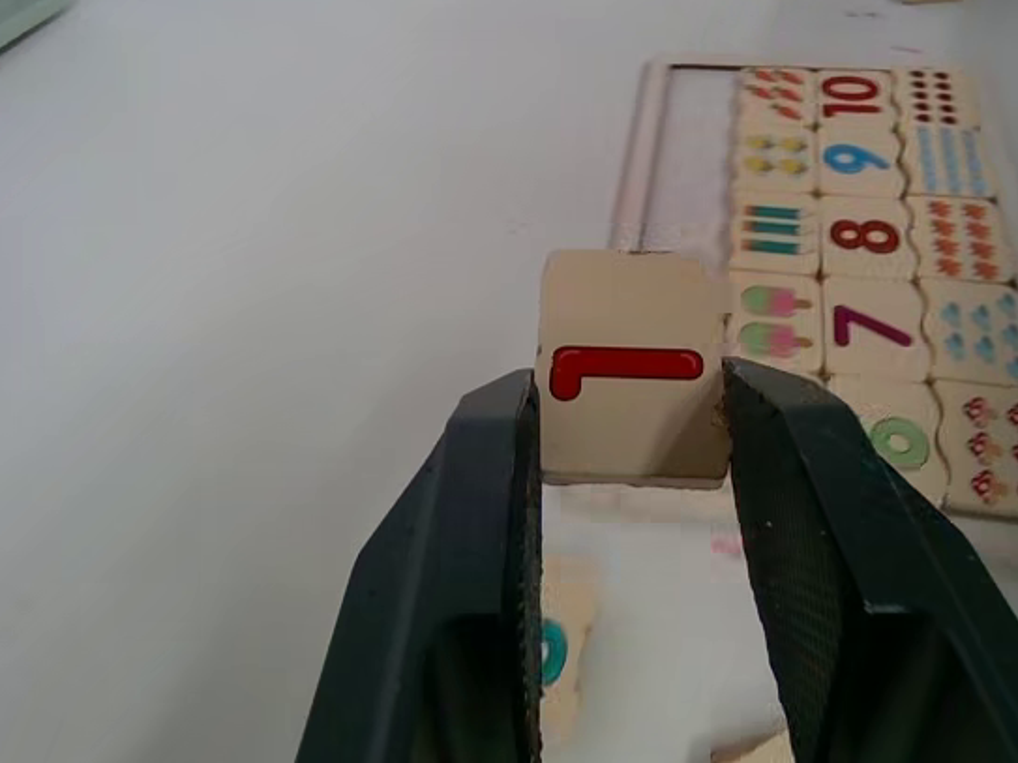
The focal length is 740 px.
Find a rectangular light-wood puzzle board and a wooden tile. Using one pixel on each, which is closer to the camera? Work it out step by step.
Rectangular light-wood puzzle board: at (850, 199), depth ≈ 24.1 cm
Wooden tile: at (870, 314), depth ≈ 21.2 cm
Compare the depths: 21.2 < 24.1
Answer: wooden tile
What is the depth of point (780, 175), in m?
0.251
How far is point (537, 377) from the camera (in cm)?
9.8
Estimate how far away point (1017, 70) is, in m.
0.284
